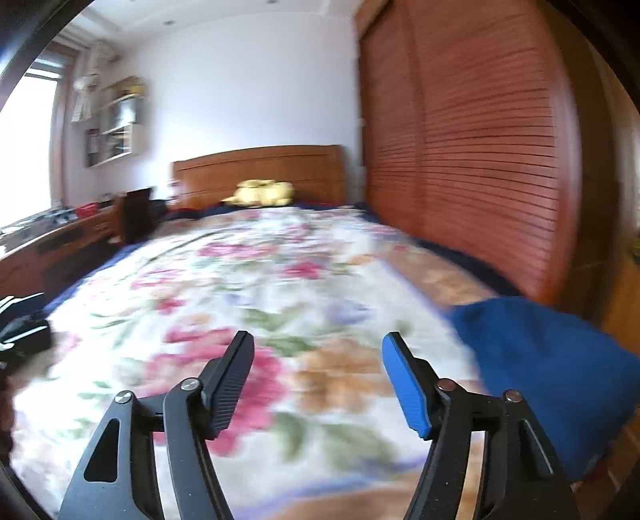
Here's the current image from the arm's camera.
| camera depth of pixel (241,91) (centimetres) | 165 |
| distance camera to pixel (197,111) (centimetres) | 163 |
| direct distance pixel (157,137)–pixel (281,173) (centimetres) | 124 |
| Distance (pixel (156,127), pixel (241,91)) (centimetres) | 84 |
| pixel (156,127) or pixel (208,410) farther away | pixel (156,127) |
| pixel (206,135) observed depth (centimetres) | 174 |
